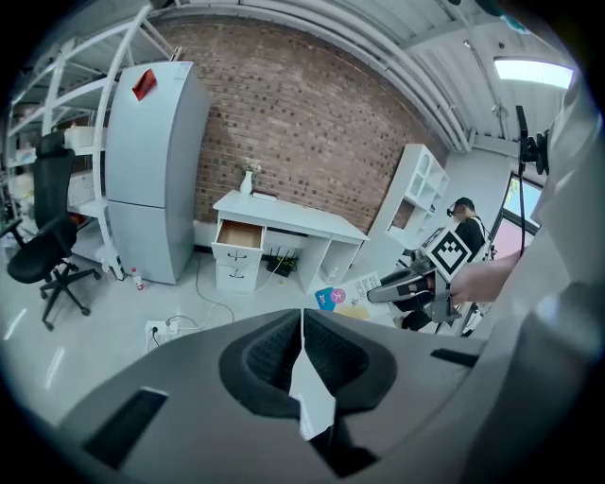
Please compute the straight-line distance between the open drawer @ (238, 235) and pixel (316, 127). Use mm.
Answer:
1389
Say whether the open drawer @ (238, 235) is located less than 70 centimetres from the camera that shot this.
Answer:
No
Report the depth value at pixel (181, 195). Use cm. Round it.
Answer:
93
